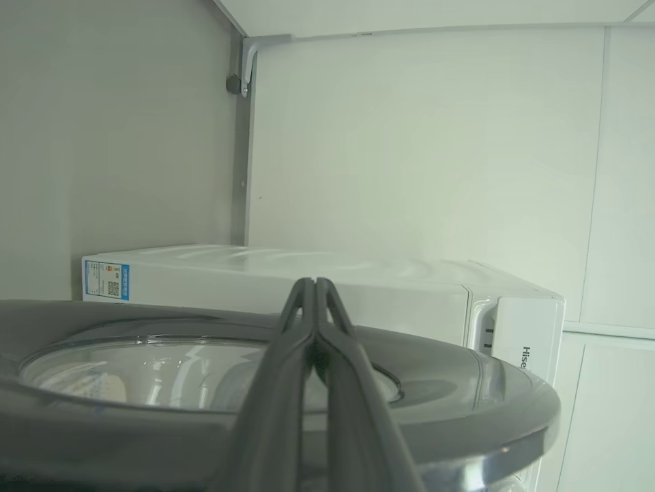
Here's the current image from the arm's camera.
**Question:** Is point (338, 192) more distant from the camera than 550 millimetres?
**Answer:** Yes

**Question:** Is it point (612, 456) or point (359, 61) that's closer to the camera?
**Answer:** Point (612, 456)

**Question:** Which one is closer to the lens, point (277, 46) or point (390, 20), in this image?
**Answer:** Point (390, 20)

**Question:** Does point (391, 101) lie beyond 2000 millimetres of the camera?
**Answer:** No

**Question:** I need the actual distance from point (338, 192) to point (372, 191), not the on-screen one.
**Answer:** 103 millimetres

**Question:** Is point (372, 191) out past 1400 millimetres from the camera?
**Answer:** No

